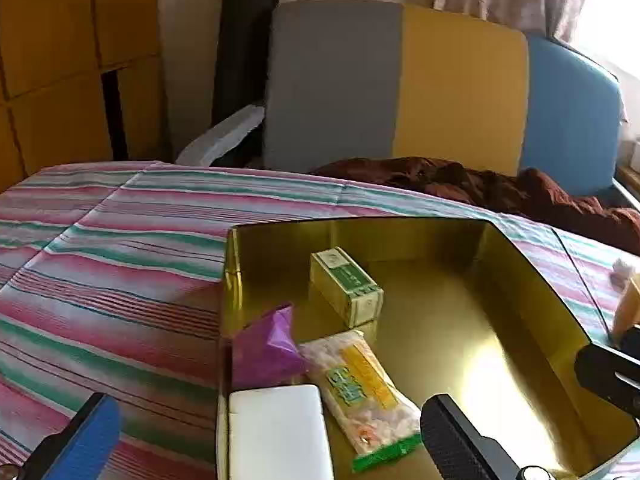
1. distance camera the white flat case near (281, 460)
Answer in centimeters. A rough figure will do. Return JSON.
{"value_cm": 19}
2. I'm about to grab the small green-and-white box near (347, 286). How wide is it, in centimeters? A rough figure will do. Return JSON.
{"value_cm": 4}
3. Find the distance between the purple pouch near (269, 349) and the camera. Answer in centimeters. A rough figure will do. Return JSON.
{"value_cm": 24}
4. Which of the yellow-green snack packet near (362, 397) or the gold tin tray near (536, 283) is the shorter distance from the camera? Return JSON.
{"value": "yellow-green snack packet"}
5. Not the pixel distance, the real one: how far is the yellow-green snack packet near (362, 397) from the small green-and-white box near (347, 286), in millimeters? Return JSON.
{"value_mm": 105}
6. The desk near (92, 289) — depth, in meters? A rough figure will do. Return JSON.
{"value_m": 0.35}
